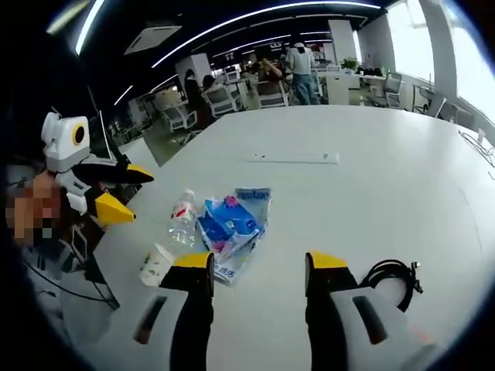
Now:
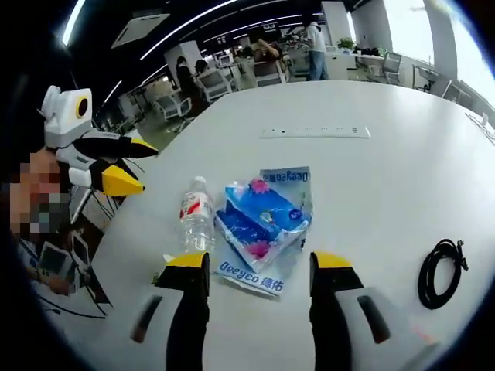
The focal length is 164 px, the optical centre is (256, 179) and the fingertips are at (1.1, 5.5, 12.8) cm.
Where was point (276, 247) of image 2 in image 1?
[231, 245]
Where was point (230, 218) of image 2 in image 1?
[206, 223]
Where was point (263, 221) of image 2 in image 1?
[227, 227]
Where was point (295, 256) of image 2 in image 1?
[246, 254]
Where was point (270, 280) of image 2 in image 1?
[225, 269]
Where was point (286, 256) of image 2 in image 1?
[240, 253]
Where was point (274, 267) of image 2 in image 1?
[229, 260]
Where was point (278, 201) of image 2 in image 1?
[242, 213]
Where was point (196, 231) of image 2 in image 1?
[180, 229]
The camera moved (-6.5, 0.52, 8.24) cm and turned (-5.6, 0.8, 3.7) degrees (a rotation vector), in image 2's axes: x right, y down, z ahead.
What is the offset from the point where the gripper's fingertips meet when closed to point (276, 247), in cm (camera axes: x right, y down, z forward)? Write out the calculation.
Match in image 1: (231, 245)
Lens distortion: too large to triangulate
Depth ≈ 19.5 cm
Right of the camera ≈ 2.6 cm
Down from the camera ≈ 8.6 cm
From the fingertips = (right, down, depth) - fingertips = (2.6, 8.6, 19.5) - (1.1, 5.5, 12.8) = (1.5, 3.1, 6.7) cm
If I closed now, would that point be between the fingertips? no
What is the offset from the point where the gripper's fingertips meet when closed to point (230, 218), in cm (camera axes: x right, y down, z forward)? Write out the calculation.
Match in image 1: (206, 223)
Lens distortion: too large to triangulate
Depth ≈ 25.7 cm
Right of the camera ≈ -4.2 cm
Down from the camera ≈ 6.2 cm
From the fingertips = (right, down, depth) - fingertips = (-4.2, 6.2, 25.7) - (1.1, 5.5, 12.8) = (-5.3, 0.7, 12.9) cm
If I closed now, would that point be between the fingertips? no
